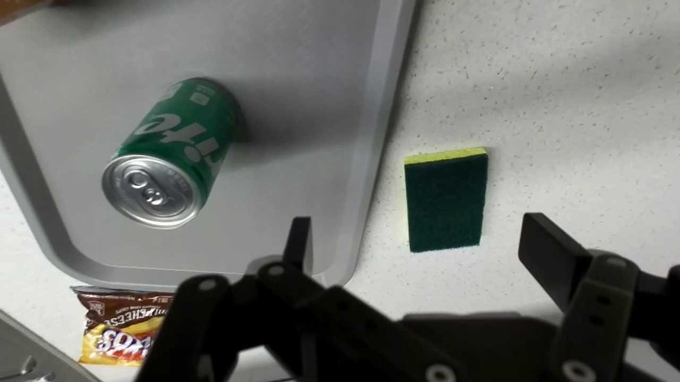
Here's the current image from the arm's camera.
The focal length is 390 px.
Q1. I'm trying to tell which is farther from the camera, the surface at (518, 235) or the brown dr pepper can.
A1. no brown dr pepper can in this image

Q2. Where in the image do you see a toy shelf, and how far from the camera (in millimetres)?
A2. not in this picture

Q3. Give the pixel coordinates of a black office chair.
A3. not found

Q4. Is a green Sprite can in the frame?
A4. yes

